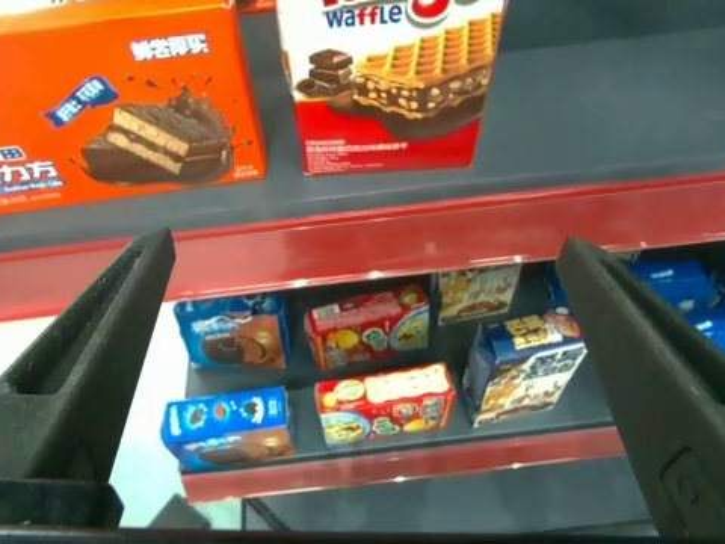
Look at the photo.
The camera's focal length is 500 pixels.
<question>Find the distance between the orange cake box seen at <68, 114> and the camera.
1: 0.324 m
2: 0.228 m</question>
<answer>2: 0.228 m</answer>
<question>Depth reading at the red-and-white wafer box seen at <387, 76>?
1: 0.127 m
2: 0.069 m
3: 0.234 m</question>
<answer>3: 0.234 m</answer>
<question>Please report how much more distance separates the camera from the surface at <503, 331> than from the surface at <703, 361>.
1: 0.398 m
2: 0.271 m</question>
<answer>1: 0.398 m</answer>
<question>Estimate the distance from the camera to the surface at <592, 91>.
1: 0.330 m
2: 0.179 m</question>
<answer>1: 0.330 m</answer>
